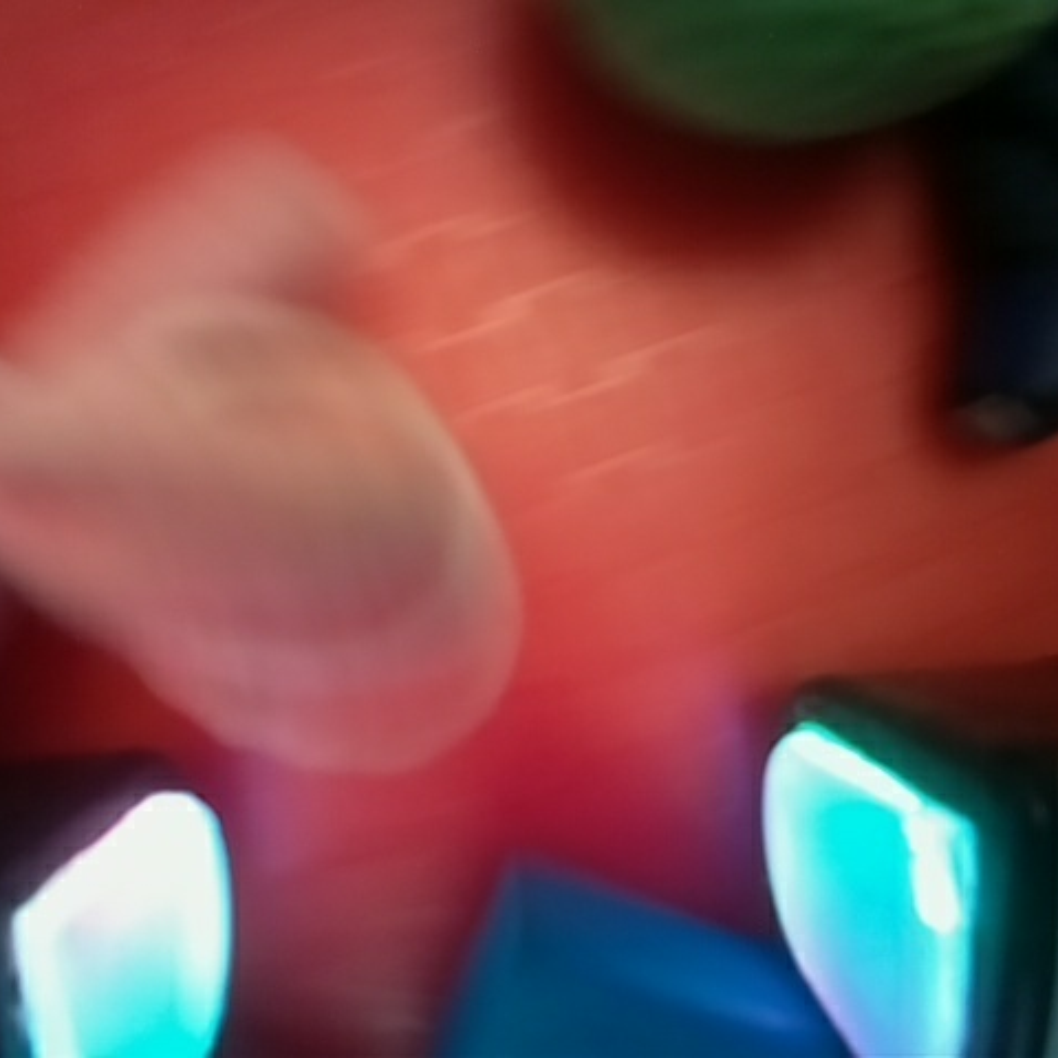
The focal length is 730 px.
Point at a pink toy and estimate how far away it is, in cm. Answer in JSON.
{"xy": [239, 532], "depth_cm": 6.6}
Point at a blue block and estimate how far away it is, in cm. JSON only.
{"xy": [589, 979], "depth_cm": 6.9}
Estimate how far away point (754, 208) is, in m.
0.067
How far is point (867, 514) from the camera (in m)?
0.068
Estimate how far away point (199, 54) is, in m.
0.064
